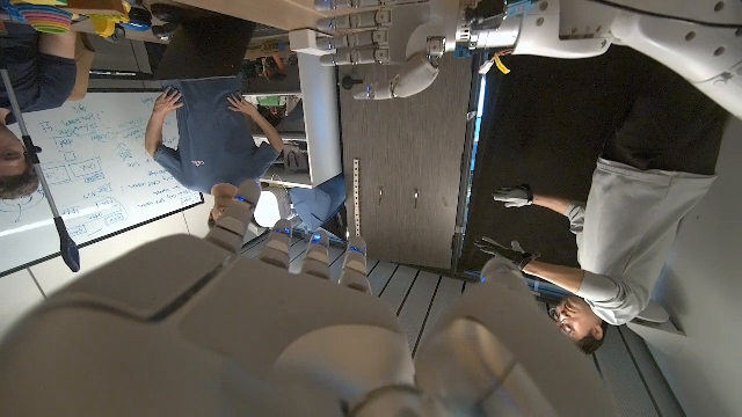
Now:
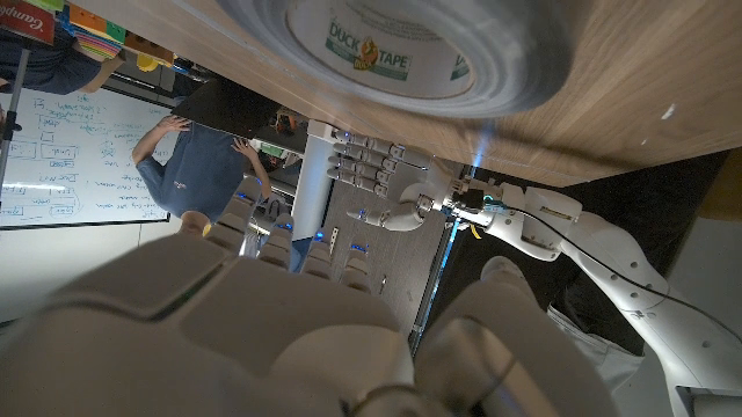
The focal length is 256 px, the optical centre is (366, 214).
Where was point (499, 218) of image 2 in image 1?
[527, 22]
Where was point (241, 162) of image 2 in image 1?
[244, 121]
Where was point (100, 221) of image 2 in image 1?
[148, 219]
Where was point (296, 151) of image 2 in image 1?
[292, 92]
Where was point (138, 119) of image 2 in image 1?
[136, 113]
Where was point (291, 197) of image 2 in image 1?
[304, 142]
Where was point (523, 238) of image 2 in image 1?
[561, 37]
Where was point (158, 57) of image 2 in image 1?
[108, 9]
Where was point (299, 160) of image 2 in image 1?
[299, 101]
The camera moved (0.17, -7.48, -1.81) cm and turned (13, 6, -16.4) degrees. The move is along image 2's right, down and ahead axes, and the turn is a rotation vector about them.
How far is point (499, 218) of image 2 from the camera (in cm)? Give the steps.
Same point in image 1: (527, 22)
Lens distortion: small, but non-square pixels can throw off triangulation
Depth ~ 35.4 cm
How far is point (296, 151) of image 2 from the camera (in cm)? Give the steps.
Same point in image 1: (292, 92)
Lens distortion: small, but non-square pixels can throw off triangulation
Depth ~ 173.8 cm
